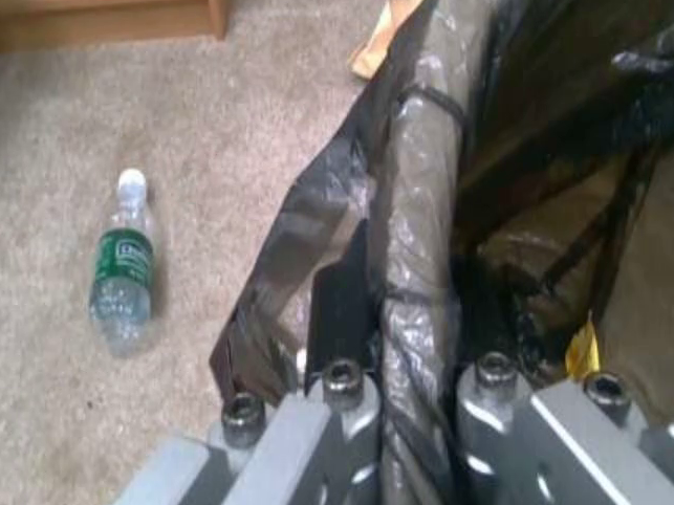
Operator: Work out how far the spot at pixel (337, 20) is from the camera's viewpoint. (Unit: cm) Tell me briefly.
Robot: Somewhere near 81.8 cm.
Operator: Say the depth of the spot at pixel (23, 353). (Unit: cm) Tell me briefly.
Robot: Roughly 53.2 cm from the viewpoint.
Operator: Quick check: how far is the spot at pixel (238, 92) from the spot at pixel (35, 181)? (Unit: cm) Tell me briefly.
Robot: That's roughly 27.4 cm.
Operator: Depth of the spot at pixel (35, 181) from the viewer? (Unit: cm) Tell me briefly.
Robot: 65.6 cm, roughly.
